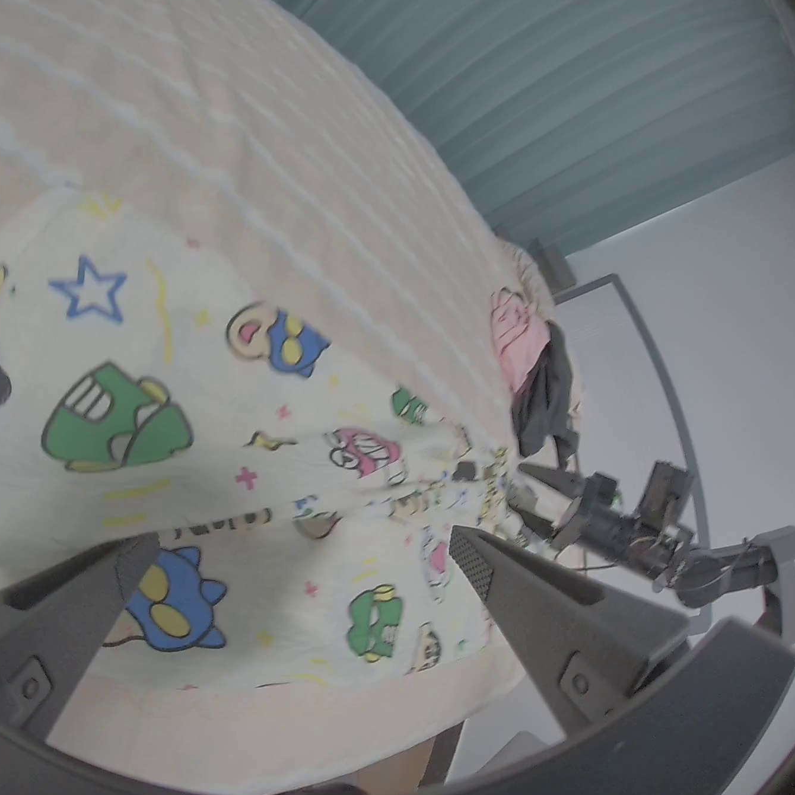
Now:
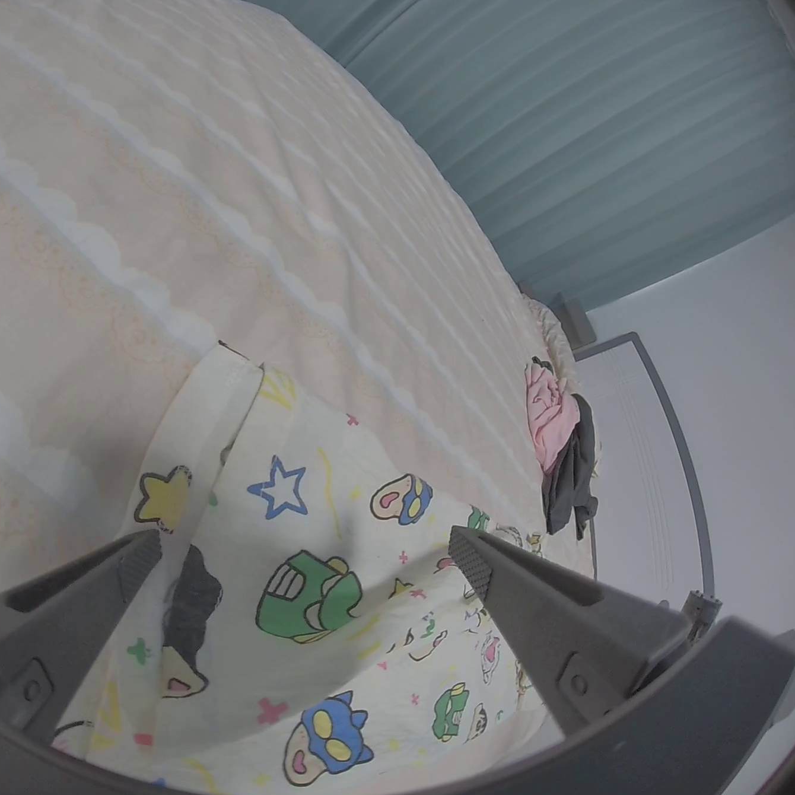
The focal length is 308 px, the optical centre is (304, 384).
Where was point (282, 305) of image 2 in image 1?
[159, 166]
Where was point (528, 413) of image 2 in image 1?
[492, 332]
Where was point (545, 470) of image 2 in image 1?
[514, 392]
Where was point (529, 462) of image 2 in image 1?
[493, 378]
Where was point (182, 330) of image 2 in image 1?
[53, 177]
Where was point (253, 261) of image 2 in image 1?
[134, 135]
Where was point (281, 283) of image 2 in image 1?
[162, 151]
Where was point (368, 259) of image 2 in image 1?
[275, 149]
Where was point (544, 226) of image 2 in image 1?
[515, 169]
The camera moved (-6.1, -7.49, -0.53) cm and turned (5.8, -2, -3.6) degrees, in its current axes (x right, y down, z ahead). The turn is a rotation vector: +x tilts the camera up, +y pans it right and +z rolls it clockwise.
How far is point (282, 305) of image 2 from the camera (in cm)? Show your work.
Same point in image 1: (159, 166)
Lens distortion: too large to triangulate
Estimated depth ~ 17.1 cm
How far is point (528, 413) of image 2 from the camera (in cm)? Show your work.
Same point in image 1: (492, 332)
Lens distortion: too large to triangulate
Estimated depth ~ 48.9 cm
